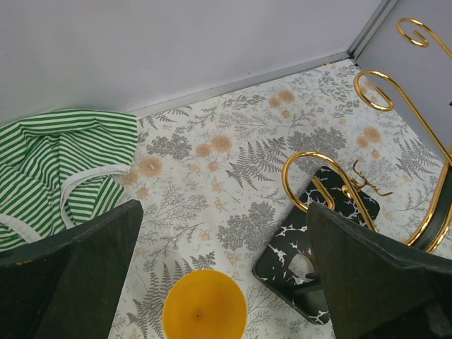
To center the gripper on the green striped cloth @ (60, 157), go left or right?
Left
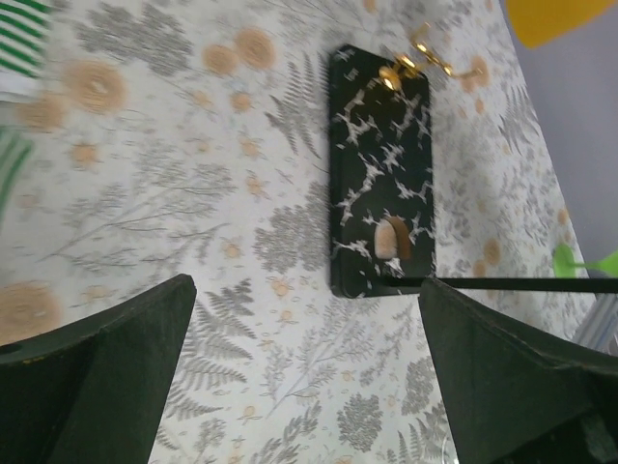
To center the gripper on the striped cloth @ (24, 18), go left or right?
Left
